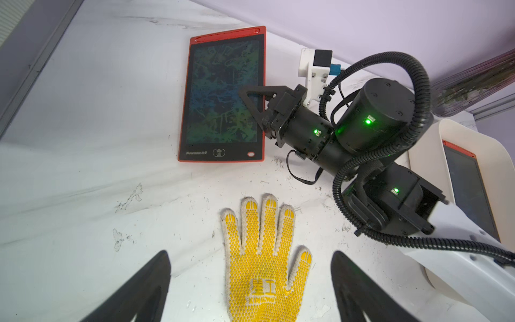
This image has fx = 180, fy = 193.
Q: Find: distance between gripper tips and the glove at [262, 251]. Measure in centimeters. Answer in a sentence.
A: The Euclidean distance from the gripper fingertips to the glove at [262, 251] is 21.6 cm.
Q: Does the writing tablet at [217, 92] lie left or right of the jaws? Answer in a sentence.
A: The side of the gripper that the writing tablet at [217, 92] is on is the left.
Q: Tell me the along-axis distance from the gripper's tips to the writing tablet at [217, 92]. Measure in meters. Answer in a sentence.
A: Along the gripper's pointing direction, the writing tablet at [217, 92] lies ahead of the fingertips by 0.262 m.
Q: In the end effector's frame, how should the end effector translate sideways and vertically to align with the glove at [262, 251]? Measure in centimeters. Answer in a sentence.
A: To line the gripper up with the glove at [262, 251] in its own frame, it should move 1.3 cm right and 16.9 cm down.
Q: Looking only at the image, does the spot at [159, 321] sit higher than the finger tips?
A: No.
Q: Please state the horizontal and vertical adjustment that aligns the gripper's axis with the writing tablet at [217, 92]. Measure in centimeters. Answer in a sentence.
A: Aligning the claw with the writing tablet at [217, 92] in the tool frame takes 6.4 cm left and 4.3 cm up.
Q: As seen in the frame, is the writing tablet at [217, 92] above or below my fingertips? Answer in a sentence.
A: The writing tablet at [217, 92] appears above the fingertips in the frame.
